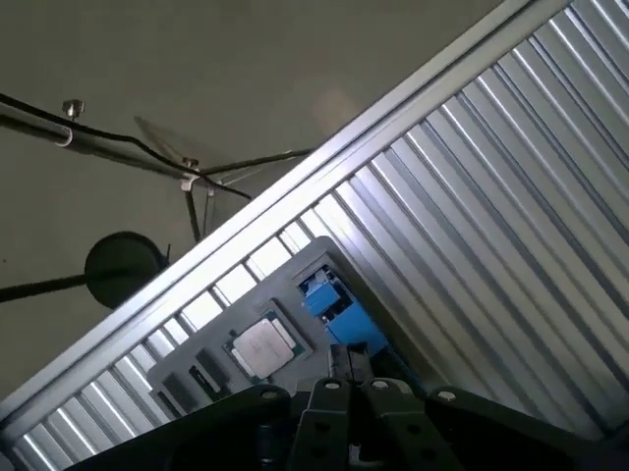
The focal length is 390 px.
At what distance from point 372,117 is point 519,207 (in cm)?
15.3

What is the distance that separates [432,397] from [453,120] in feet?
0.984

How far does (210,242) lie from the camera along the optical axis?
350 mm

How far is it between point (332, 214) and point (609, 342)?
27.0 centimetres

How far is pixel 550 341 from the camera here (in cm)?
34.0

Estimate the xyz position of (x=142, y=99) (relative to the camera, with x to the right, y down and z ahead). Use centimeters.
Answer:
(-51.6, -42.8, 116.6)

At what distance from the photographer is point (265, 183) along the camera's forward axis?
1.124 metres

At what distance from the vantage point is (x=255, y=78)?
116.1 cm

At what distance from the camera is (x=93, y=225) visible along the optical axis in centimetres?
115.5

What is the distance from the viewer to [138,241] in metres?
1.127

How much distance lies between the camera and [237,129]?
1156 mm

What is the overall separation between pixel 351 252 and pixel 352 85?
940 millimetres

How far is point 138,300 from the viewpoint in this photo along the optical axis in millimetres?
350

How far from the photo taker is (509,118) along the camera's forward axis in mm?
347

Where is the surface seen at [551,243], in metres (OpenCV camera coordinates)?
(0.211, 0.003, 0.342)

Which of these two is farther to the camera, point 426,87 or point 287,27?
point 287,27

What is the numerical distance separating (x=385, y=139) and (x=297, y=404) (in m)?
0.284

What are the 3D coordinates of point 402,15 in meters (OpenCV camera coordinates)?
(0.265, -0.678, 1.156)

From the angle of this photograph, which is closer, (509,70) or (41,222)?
(509,70)
